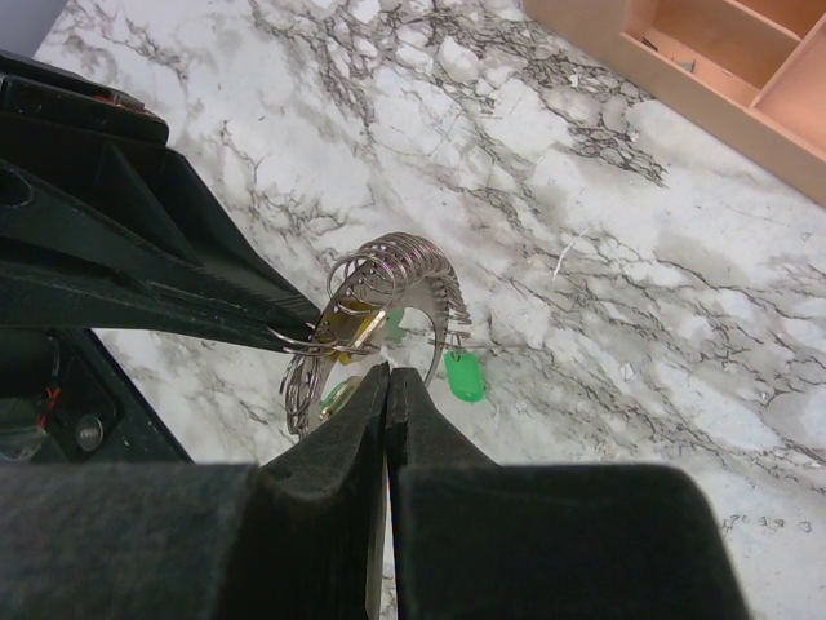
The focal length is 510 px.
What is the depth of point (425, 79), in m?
0.367
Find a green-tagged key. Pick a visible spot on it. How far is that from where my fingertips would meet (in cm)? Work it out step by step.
Where the fingertips would meet: pixel (392, 375), depth ≈ 14.9 cm
Green-tagged key: pixel (466, 380), depth ≈ 32.7 cm
Ahead = object depth − fingertip depth = 32.7 − 14.9 = 17.8 cm
Right of the fingertips ≈ 4.0 cm
Down from the fingertips ≈ 2.5 cm
Distance = √(ahead² + right² + down²) = √(17.8² + 4.0² + 2.5²) = 18.4 cm
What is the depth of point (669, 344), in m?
0.303
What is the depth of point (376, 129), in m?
0.376
